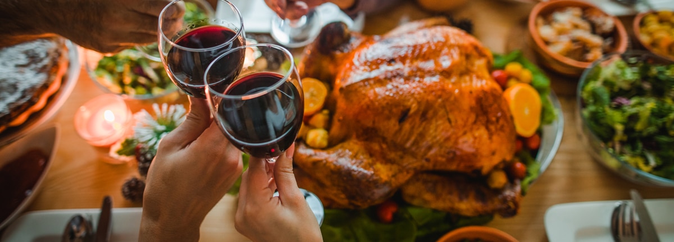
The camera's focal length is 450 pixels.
**Question:** From this vantage point, how far off is the point at (81, 92)?
**Answer:** 68 cm

**Question:** In this picture, how far from the camera is the orange wedge at (524, 108)?
**Answer:** 64 cm

**Question:** So is the glass candle holder further from the camera than 40 cm, would you say?
**Answer:** yep

